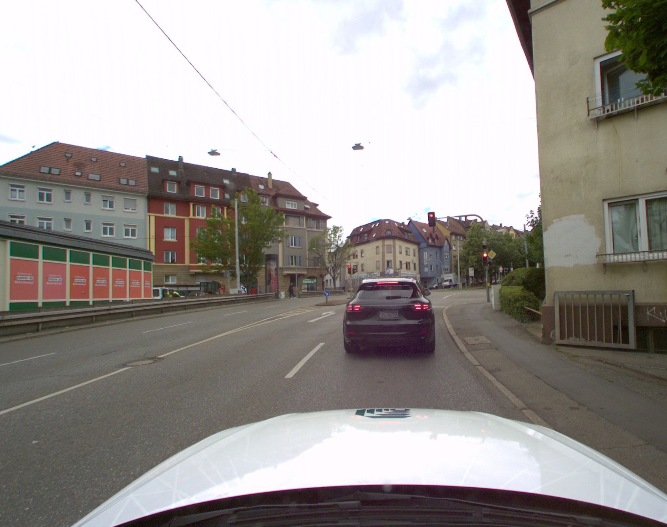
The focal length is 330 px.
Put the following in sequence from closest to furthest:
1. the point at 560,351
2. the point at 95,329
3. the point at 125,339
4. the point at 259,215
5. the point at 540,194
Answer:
the point at 560,351 < the point at 540,194 < the point at 125,339 < the point at 95,329 < the point at 259,215

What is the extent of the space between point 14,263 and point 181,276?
36.6 m

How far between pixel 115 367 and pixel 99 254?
43.3ft

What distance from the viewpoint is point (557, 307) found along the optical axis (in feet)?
21.3

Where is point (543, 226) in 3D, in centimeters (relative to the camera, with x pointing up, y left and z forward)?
(81, -470, 695)

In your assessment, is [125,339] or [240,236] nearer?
[125,339]

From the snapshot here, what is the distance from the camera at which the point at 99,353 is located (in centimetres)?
863

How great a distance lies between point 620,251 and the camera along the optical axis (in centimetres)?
604

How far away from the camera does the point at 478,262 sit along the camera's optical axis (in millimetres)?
61130

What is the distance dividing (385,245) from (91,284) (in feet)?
188

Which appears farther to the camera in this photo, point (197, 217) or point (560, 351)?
point (197, 217)

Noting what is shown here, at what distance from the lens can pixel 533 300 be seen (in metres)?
9.10

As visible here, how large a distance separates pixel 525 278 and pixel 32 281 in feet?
68.2

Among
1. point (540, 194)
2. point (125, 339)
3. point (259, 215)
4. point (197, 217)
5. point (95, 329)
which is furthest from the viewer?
point (197, 217)

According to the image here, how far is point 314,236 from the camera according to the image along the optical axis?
56052mm

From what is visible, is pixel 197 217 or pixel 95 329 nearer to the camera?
pixel 95 329

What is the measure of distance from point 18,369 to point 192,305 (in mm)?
14845

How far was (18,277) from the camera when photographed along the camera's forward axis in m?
14.1

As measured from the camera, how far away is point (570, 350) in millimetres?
5851

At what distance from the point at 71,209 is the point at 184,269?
13440 millimetres

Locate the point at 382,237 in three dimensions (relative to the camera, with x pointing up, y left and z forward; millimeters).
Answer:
(5276, -10783, 69593)

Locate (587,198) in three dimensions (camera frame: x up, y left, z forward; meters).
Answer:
(1.36, -5.31, 6.40)

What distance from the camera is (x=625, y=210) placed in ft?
20.1
